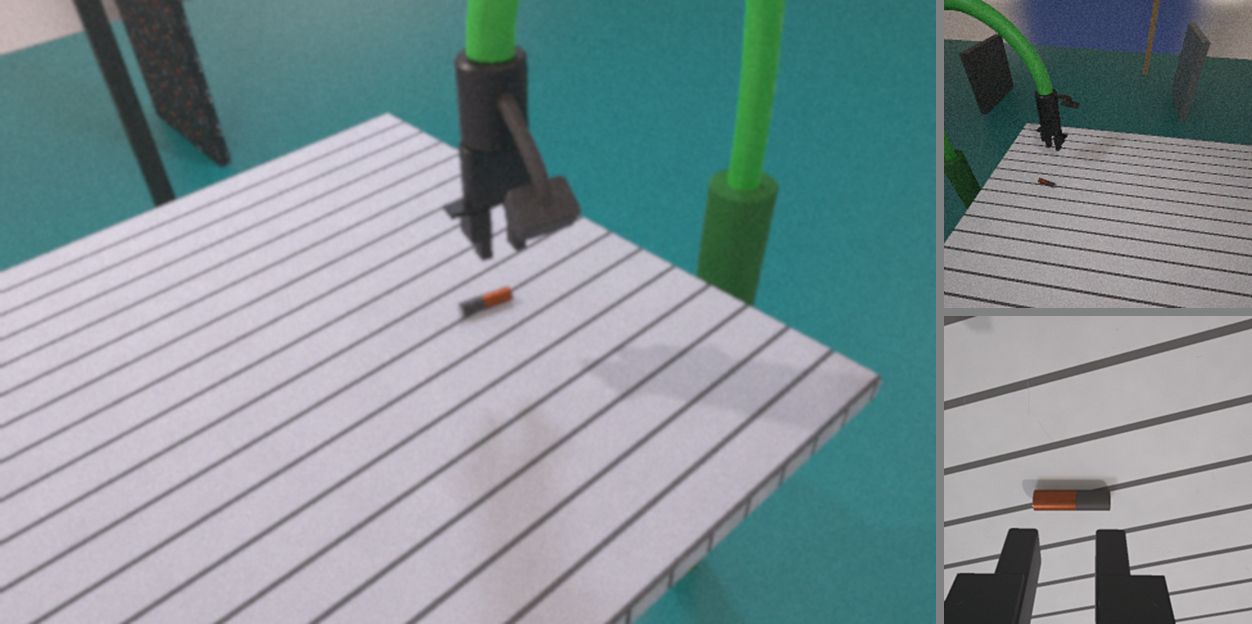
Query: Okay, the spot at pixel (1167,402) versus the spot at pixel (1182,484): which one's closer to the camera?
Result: spot at pixel (1167,402)
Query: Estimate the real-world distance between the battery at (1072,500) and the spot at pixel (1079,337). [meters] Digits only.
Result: 0.125
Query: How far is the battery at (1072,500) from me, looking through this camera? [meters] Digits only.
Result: 0.262
